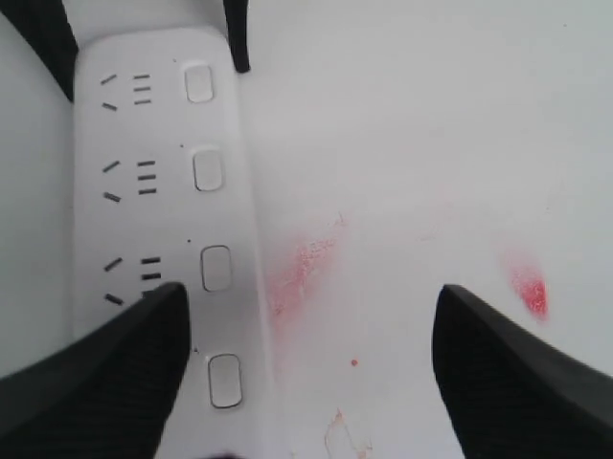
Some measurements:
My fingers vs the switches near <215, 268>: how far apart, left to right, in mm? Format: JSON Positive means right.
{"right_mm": -37}
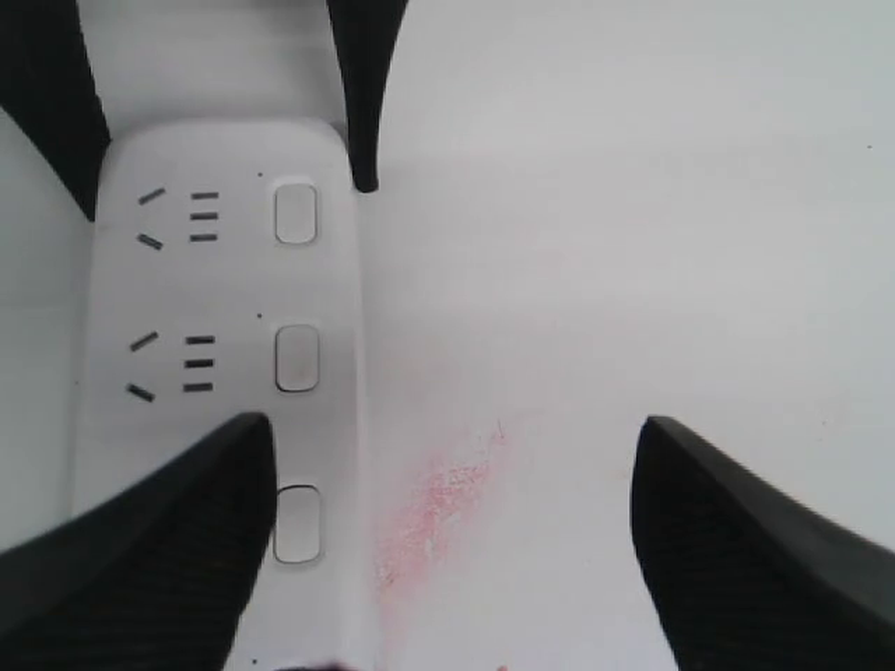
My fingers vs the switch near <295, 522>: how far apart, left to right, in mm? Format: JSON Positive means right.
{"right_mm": -39}
